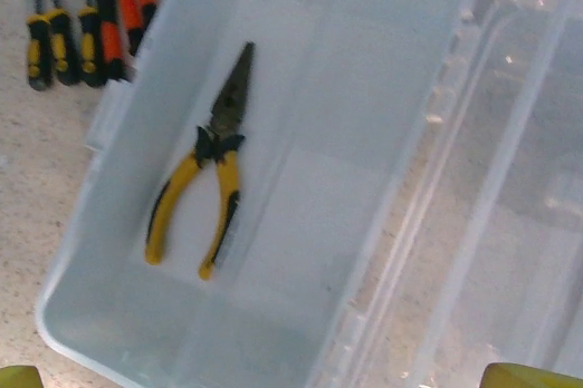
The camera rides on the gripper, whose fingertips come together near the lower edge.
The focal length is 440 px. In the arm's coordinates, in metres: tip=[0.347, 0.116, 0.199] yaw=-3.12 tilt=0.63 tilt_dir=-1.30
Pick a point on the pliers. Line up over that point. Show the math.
Pliers: at (218, 143)
Spot straight below the gripper: (312, 323)
Gap right in the image ≈ -0.057 m
Gap up in the image ≈ 0.117 m
Image right, in the arm's axes = (cos(yaw), sin(yaw)) = (cos(-3.12), sin(-3.12)) = (-1.000, -0.022)
Image up, in the arm's axes = (-sin(yaw), cos(yaw)) = (0.022, -1.000)
Move = gap right × image right + gap up × image up = -0.057 × (-1.000, -0.022) + 0.117 × (0.022, -1.000) = (0.060, -0.116) m
New position = tip + move = (0.347, 0.116) + (0.060, -0.116) = (0.407, 0.000) m
Distance to move = √(0.060² + (-0.116)²) = 0.131 m
Lined up before the move (within 0.02 m)? 0.131 ≥ 0.02, so no
